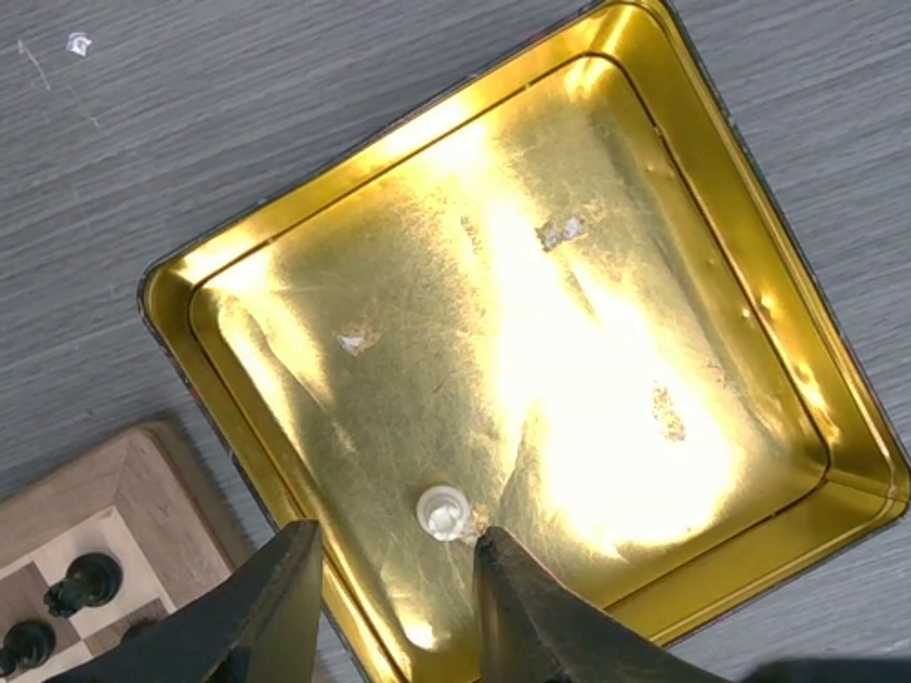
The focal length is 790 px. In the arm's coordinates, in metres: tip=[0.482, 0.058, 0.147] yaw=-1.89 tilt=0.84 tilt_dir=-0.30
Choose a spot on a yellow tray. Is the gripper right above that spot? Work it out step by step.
Yellow tray: at (511, 317)
Spot straight below the gripper: (405, 484)
Offset right in the image ≈ 0.037 m
Offset up in the image ≈ 0.057 m
Image right, in the arm's axes = (cos(yaw), sin(yaw)) = (cos(-1.89), sin(-1.89)) = (-0.314, -0.949)
Image up, in the arm's axes = (-sin(yaw), cos(yaw)) = (0.949, -0.314)
Move = offset right × image right + offset up × image up = 0.037 × (-0.314, -0.949) + 0.057 × (0.949, -0.314) = (0.042, -0.053) m
Target = tip + move = (0.482, 0.058) + (0.042, -0.053) = (0.524, 0.005) m
Distance to move = √(0.042² + (-0.053)²) = 0.068 m
Lined up (within 0.02 m)? 0.068 ≥ 0.02, so no
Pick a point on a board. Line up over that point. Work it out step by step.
Board: at (130, 505)
Spot straight below the gripper: (405, 484)
Offset right in the image ≈ -0.089 m
Offset up in the image ≈ -0.005 m
Image right, in the arm's axes = (cos(yaw), sin(yaw)) = (cos(-1.89), sin(-1.89)) = (-0.314, -0.949)
Image up, in the arm's axes = (-sin(yaw), cos(yaw)) = (0.949, -0.314)
Move = offset right × image right + offset up × image up = -0.089 × (-0.314, -0.949) + (-0.005) × (0.949, -0.314) = (0.023, 0.086) m
Target = tip + move = (0.482, 0.058) + (0.023, 0.086) = (0.505, 0.144) m
Distance to move = √(0.023² + 0.086²) = 0.089 m
Lined up to begin with (within 0.02 m)? 0.089 ≥ 0.02, so no
